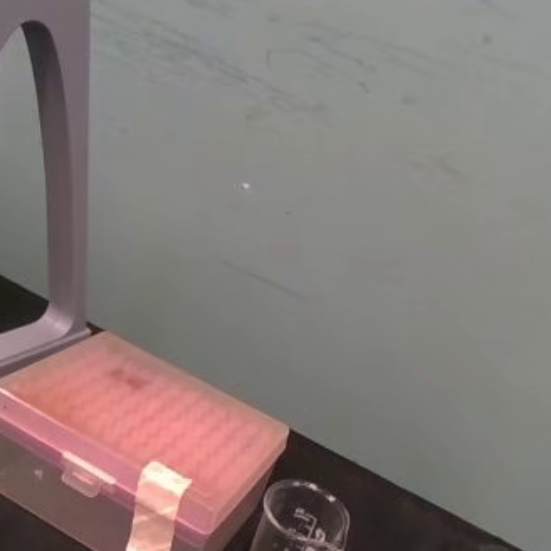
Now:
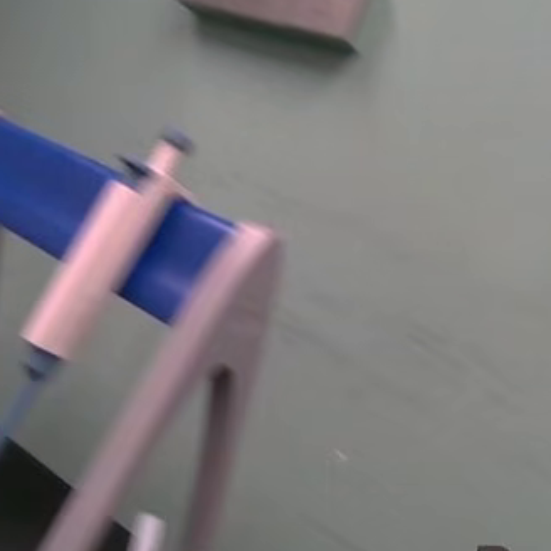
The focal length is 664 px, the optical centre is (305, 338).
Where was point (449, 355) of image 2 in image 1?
[356, 56]
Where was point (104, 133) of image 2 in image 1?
out of view
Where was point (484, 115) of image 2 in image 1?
out of view
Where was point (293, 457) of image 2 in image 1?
[197, 198]
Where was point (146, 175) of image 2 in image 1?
out of view
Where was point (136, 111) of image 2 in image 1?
out of view
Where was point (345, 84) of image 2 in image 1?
out of view
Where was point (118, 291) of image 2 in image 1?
out of view
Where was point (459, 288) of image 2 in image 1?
out of view
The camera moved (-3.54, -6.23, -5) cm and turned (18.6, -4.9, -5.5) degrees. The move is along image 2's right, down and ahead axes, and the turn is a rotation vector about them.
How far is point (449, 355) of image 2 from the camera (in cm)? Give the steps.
Same point in image 1: (356, 56)
Lens distortion: small
Without the rotation = (356, 56) rotated by (-18.6, 4.9, 5.5) degrees = (423, 293)
Parallax in y = 293 - 355 = -62 px
Pixels from centre = 293 - 338 = -45 px
Depth = (focal length * move down - pixels from centre * move ahead) / parallax = (664 * (-6.23) - (-45) * (-5)) / (-62) = (-4136.72 - 225) / (-62) = -4361.72 / (-62) = 70.4 cm
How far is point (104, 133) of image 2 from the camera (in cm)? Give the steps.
Same point in image 1: out of view, so can't triangulate
Depth by eye: about 92.1 cm
